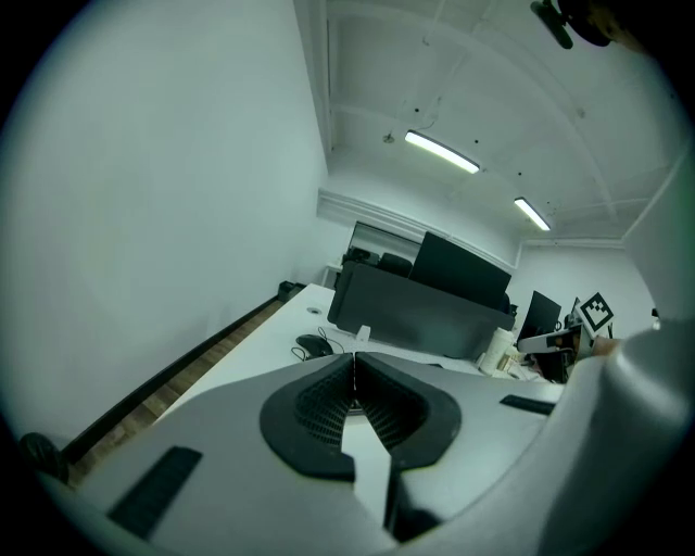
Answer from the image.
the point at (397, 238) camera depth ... 3.57 m
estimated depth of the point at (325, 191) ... 2.89 m
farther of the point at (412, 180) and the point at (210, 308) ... The point at (412, 180)
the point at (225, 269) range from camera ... 1.05 m
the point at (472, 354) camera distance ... 0.59 m
